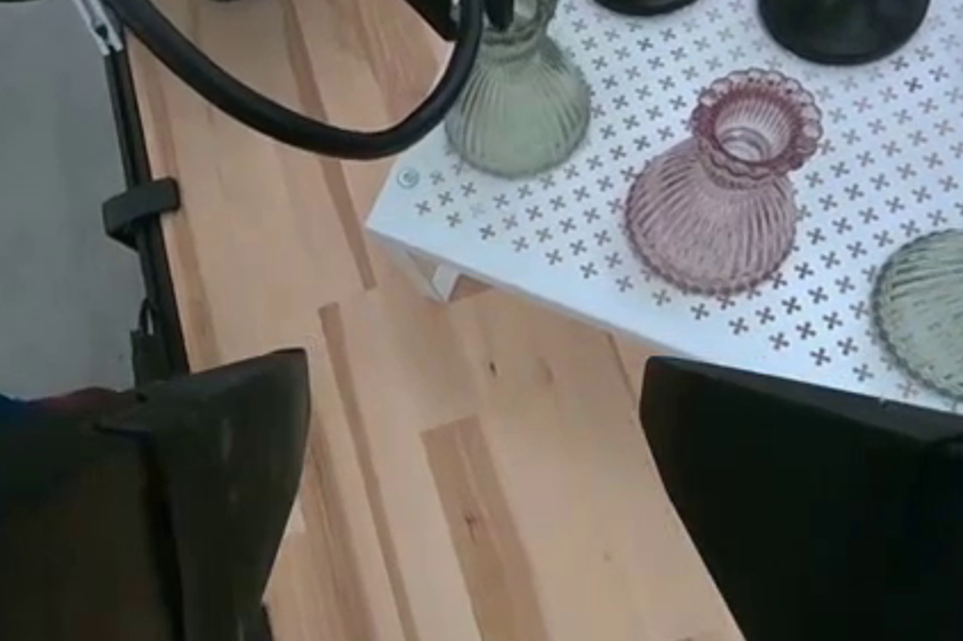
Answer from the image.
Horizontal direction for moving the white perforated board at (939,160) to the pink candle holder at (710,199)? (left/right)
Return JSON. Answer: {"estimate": "left"}
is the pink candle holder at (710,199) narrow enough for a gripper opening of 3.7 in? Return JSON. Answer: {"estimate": true}
